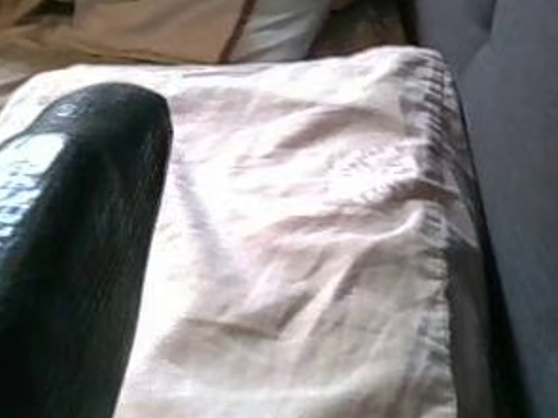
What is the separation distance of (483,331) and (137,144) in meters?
0.382

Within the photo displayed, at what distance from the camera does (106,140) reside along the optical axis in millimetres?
80

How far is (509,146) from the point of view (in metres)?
0.445

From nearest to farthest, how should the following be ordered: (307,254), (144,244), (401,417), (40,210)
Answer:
(40,210)
(144,244)
(401,417)
(307,254)

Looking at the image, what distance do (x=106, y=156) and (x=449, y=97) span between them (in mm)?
527

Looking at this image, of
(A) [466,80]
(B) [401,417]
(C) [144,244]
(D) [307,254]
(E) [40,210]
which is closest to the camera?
(E) [40,210]

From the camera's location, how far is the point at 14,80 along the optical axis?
83.0 centimetres

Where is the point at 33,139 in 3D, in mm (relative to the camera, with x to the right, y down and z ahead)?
(-24, -7, 75)

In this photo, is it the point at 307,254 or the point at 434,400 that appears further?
the point at 307,254

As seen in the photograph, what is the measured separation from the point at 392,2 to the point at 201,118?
460mm

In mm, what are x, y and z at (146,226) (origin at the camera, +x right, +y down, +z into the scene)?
(-16, 2, 93)

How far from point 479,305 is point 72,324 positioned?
0.402m

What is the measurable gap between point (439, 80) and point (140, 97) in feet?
1.710

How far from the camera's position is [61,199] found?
0.069m

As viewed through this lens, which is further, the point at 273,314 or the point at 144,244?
the point at 273,314

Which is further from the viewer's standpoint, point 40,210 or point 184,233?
point 184,233

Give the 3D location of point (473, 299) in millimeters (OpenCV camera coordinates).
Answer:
(113, 53, 440)

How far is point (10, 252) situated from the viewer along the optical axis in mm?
63

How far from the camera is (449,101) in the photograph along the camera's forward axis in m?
0.572

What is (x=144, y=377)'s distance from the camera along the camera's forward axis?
0.376m

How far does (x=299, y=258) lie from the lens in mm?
434

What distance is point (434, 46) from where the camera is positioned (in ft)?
2.340

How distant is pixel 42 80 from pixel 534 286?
43.4 cm
